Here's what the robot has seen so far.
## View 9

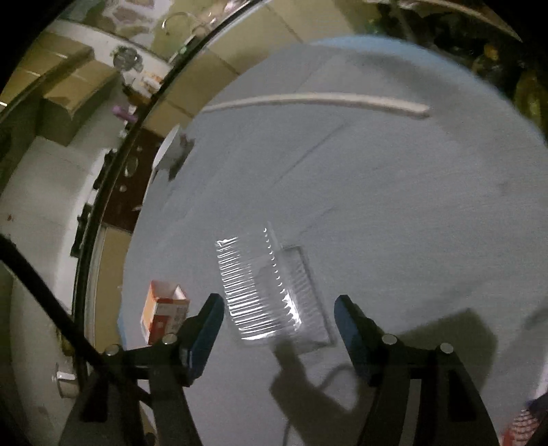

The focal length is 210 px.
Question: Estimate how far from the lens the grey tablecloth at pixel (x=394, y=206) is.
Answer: approximately 0.124 m

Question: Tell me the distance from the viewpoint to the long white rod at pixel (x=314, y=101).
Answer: approximately 0.203 m

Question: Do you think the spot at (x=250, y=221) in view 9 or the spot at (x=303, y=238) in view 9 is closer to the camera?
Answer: the spot at (x=303, y=238) in view 9

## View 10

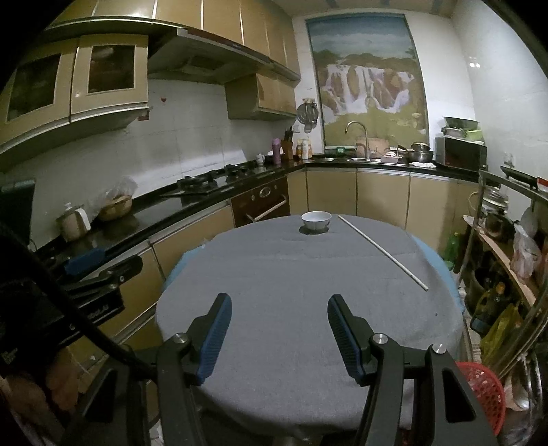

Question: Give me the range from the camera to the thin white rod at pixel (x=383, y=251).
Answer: approximately 0.624 m

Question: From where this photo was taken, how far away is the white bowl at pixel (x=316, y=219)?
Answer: approximately 0.829 m

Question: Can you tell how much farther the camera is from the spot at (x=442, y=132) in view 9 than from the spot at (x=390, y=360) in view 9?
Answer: approximately 0.046 m

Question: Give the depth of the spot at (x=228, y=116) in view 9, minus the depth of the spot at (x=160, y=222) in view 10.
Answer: -0.285 m

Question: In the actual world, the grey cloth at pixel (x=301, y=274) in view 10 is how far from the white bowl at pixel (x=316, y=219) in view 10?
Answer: approximately 0.325 m

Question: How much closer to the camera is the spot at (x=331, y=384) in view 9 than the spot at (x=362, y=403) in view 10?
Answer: 0.118 m

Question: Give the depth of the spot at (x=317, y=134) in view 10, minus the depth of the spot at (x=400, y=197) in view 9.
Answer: 1.905 m

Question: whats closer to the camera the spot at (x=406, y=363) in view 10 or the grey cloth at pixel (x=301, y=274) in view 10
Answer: the spot at (x=406, y=363) in view 10

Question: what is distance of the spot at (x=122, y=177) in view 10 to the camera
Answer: approximately 0.906 m

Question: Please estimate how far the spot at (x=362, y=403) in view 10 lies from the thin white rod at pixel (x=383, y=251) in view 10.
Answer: approximately 0.494 m

